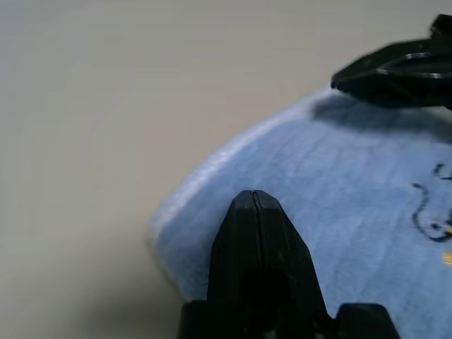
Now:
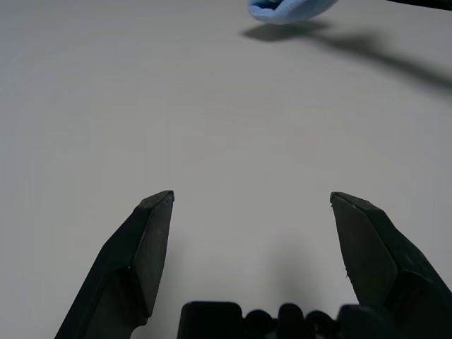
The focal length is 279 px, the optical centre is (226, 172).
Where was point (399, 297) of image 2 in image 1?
on the gripper
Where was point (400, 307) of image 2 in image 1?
on the gripper
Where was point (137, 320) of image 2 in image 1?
on the gripper
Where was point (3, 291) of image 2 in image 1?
out of view
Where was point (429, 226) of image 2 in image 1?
out of view
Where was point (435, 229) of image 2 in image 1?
out of view
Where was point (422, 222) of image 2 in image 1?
out of view
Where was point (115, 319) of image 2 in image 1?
on the gripper
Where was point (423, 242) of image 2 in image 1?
out of view
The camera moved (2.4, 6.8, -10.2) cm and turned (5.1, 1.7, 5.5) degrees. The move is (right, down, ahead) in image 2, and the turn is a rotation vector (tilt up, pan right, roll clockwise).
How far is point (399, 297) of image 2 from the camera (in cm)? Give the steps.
In image 1: it moves with the camera, so can't triangulate
Depth ≈ 7.5 cm
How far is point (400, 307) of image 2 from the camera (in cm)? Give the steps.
In image 1: it moves with the camera, so can't triangulate
Depth ≈ 7.5 cm
